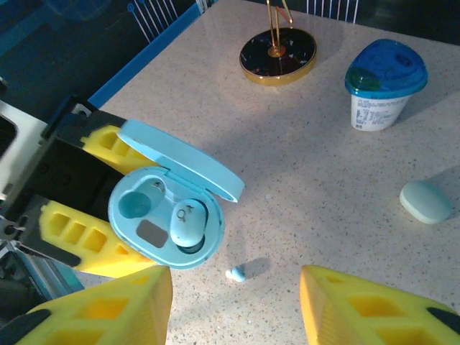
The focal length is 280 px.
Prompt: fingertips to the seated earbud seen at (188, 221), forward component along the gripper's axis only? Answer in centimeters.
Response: 3.3cm

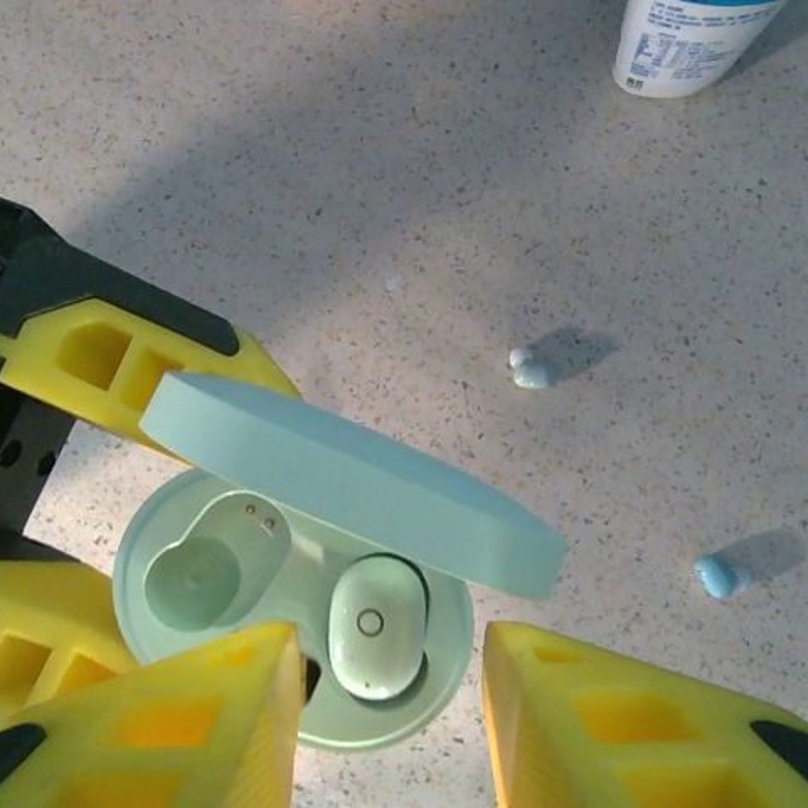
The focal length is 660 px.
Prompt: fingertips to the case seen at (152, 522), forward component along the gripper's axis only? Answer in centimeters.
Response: 1.7cm

